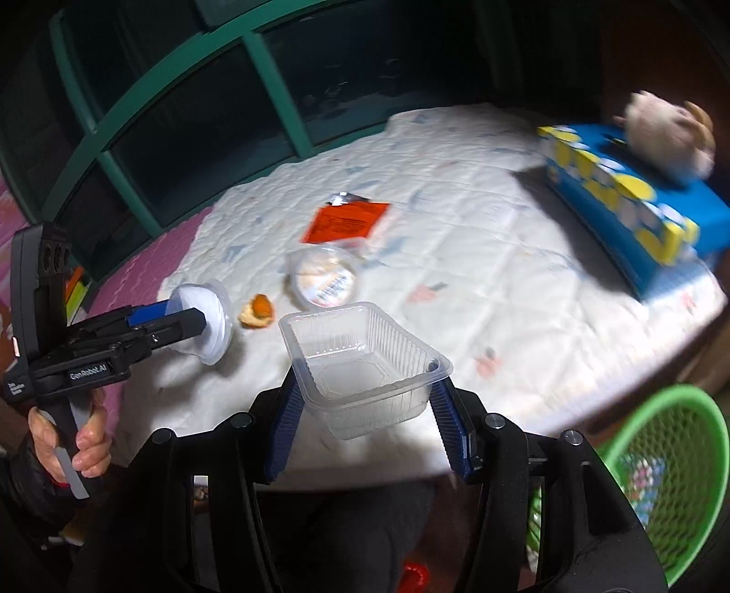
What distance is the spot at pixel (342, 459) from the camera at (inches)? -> Approx. 7.2 inches.
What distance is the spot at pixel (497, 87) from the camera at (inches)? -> Approx. 22.7 inches.
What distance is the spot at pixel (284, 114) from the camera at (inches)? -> Approx. 23.6 inches.
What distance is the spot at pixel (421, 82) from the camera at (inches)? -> Approx. 23.0 inches.
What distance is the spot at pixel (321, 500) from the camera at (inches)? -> Approx. 10.3 inches.
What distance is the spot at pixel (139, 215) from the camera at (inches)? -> Approx. 27.8 inches.
